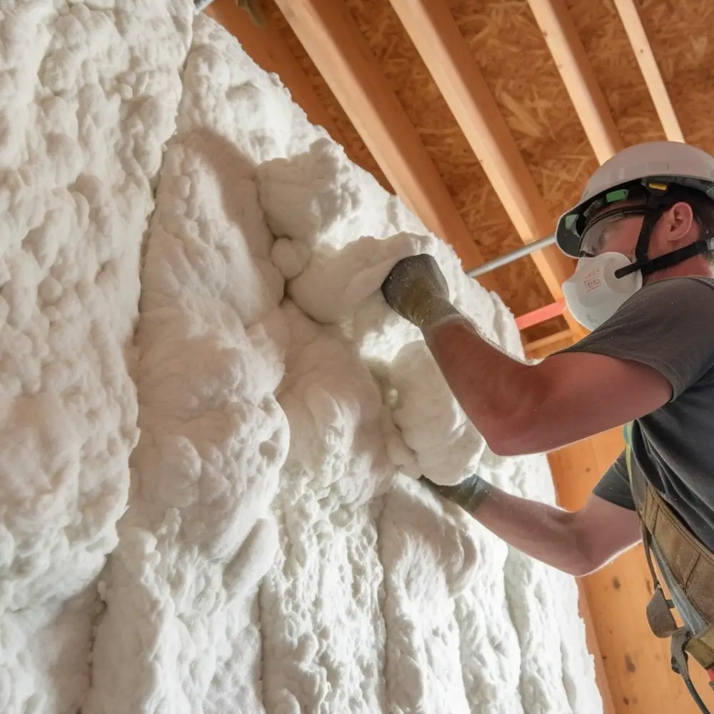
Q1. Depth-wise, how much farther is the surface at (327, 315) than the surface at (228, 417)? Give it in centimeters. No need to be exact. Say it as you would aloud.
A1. Thirty-three centimetres

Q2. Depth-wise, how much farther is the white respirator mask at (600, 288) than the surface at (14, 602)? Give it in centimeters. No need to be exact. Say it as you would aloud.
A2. Forty-four centimetres

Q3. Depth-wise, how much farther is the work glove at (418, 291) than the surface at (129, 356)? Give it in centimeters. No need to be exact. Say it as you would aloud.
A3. Twenty-four centimetres

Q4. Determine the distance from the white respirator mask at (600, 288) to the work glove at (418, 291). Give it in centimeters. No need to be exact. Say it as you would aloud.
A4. Twenty-eight centimetres

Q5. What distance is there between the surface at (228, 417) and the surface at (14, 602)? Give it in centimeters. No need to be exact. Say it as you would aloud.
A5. Thirty-five centimetres

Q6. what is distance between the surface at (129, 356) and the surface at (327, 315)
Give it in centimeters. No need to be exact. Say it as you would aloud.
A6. Forty-one centimetres

